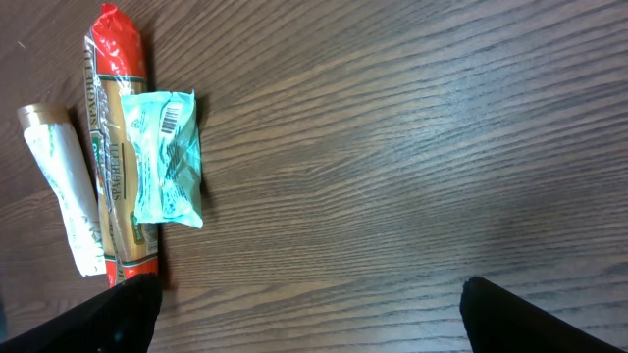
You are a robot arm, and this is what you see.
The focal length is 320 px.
The printed barcode lies ahead of the gripper tips, along the gripper axis, by 8.2 inches.
The in-plane displacement between the gripper axis and the printed barcode amounts to 4.9 inches left and 0.3 inches up.
